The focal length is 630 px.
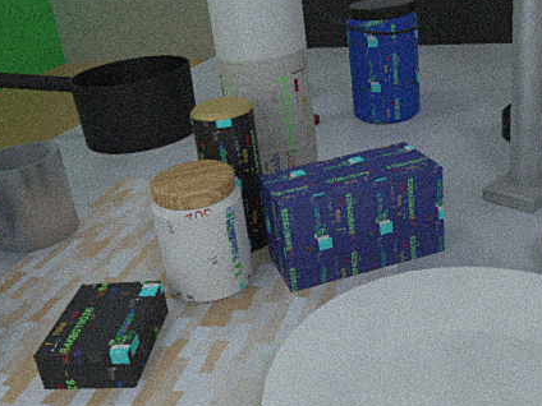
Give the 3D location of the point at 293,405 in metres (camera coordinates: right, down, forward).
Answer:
(0.013, 0.117, 0.369)

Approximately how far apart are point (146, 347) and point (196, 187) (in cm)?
11.9

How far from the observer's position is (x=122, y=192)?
725 mm

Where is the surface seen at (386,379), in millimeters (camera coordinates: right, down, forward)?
(71, 109, 394)

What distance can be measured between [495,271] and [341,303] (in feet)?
0.373

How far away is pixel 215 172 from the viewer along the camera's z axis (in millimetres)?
482

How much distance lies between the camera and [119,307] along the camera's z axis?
457mm

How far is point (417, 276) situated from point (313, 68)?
73.9 cm

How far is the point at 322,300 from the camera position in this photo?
484 mm

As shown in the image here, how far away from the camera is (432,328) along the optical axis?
43.0 cm

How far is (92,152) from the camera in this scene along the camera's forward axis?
868 millimetres

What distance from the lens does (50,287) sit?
1.812ft

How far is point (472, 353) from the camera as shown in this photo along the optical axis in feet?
1.331

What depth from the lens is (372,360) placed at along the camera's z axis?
410 mm

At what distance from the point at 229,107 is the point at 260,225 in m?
0.108

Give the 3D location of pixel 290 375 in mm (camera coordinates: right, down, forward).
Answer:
(12, 105, 389)
